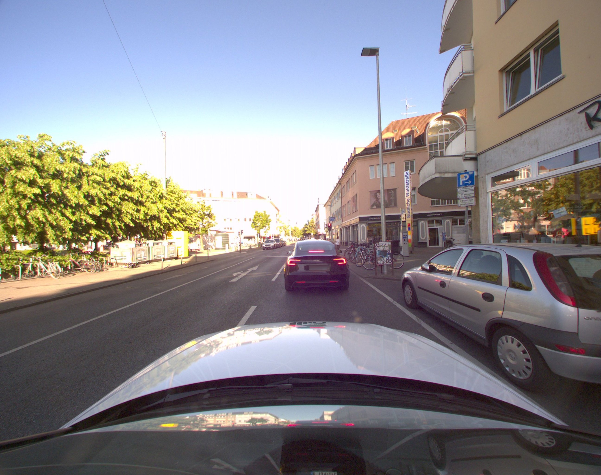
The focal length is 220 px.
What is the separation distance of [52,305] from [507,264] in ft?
33.0

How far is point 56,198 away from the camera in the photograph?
11.0m

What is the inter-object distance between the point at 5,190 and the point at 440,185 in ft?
62.9

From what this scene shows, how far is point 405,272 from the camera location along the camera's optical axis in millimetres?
4990

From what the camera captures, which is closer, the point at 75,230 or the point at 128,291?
the point at 128,291

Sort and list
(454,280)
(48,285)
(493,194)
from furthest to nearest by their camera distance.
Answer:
(48,285), (493,194), (454,280)

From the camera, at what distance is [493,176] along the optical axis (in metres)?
7.91

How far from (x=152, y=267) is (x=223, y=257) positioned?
25.7 feet

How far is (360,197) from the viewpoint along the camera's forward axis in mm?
27280

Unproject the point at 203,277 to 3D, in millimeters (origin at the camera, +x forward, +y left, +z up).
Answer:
(9639, 4316, -1742)

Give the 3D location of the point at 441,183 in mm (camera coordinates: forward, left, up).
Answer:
(10052, -6114, 2310)

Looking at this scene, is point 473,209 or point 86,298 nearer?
point 86,298

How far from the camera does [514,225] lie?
7889mm

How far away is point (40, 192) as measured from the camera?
380 inches

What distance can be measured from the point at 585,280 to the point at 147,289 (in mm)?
9900

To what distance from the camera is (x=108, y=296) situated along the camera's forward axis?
22.3 feet

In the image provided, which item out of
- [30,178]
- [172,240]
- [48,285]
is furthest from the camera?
[172,240]

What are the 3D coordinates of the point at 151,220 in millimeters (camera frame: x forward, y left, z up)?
(17285, 11771, 1205)

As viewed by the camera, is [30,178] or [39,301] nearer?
[39,301]

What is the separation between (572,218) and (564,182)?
932 cm

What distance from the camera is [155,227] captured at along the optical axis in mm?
17164

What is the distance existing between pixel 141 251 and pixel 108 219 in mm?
2607

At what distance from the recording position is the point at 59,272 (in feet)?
33.9
